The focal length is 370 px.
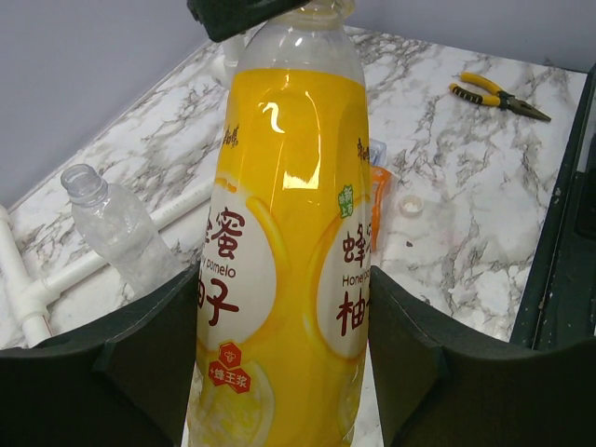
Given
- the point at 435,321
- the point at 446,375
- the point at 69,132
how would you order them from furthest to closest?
the point at 69,132 > the point at 435,321 > the point at 446,375

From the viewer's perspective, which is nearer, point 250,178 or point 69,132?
point 250,178

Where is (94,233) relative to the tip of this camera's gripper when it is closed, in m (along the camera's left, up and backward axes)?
(0.177, 0.014, -0.172)

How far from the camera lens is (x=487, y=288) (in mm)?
426

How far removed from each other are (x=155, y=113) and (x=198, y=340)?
0.654m

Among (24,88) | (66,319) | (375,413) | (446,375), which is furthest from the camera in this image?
(24,88)

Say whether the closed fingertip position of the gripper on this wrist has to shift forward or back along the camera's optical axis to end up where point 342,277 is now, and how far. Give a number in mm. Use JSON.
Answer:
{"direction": "back", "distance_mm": 38}

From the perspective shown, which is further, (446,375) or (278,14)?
(278,14)

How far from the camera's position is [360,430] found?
1.177 ft

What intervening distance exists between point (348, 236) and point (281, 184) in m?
0.026

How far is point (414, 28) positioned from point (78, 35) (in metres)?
0.627

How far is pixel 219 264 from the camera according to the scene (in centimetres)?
11.1

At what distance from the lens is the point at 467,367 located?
56 millimetres

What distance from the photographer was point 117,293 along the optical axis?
470 mm

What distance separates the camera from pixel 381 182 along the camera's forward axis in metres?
0.436

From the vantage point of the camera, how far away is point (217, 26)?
91 mm

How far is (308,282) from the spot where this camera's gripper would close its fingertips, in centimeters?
4.4

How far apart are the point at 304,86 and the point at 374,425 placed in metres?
0.355

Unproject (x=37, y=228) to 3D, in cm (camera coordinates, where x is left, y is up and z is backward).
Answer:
(39.8, -0.1, -54.6)

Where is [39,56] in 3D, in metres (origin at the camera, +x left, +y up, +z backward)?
(0.394, 0.258, -0.543)

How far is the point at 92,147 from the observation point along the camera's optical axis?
2.094 ft

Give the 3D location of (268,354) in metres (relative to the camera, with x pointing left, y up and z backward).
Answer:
(0.010, -0.037, -0.107)

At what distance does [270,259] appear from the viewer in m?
0.106

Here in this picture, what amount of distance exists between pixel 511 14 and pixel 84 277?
2.695 ft

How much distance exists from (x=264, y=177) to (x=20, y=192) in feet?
2.165

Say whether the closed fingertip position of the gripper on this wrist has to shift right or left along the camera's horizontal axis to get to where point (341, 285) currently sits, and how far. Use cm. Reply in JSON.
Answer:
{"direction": "right", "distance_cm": 1.9}
